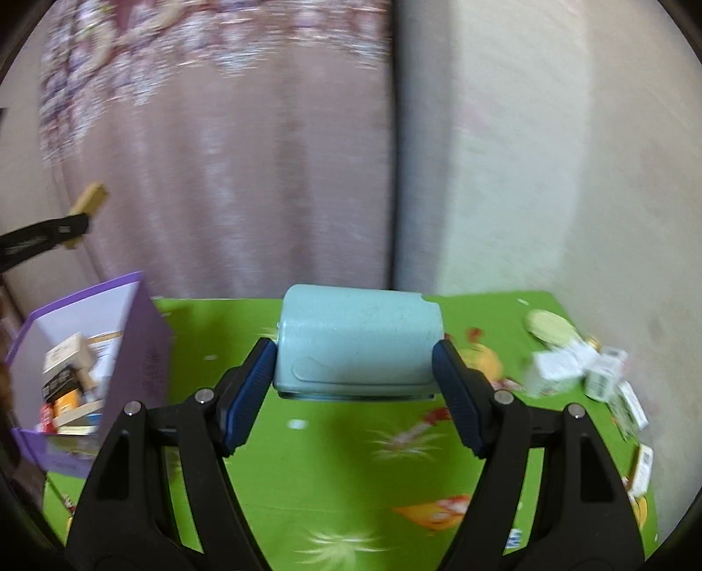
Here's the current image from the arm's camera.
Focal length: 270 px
- pixel [132, 267] camera distance (millimeters): 580
- measured depth of pixel [544, 206] (millimeters): 313
- pixel [202, 74] distance from viewpoint (millimeters): 352
- pixel [255, 65] or pixel [335, 378] in front: pixel [335, 378]
